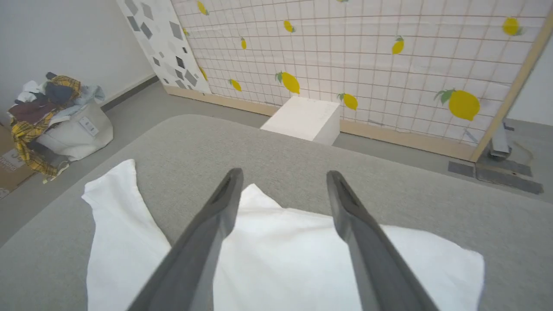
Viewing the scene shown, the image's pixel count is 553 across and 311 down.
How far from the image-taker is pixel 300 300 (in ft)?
0.61

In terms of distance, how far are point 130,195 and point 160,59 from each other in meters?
1.30

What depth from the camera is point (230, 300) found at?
0.20 m

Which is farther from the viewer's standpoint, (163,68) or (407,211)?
(163,68)

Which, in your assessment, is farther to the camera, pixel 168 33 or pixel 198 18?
pixel 168 33

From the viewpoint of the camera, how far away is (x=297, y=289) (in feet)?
0.63

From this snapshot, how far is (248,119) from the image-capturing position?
1.14 meters

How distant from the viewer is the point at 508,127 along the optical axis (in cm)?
71.4

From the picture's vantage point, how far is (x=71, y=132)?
42.85 inches

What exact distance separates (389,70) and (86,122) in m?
1.48

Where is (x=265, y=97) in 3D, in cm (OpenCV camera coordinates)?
(-5.6, -28.4, 104.8)

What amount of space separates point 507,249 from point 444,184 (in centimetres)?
9.0

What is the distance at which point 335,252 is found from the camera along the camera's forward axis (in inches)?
7.83

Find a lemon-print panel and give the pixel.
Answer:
(367,56)

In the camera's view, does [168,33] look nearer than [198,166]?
No

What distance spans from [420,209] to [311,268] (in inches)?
5.67

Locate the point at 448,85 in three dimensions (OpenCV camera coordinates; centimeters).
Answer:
(49.1, -19.7, 58.9)

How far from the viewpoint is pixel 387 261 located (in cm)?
6.3
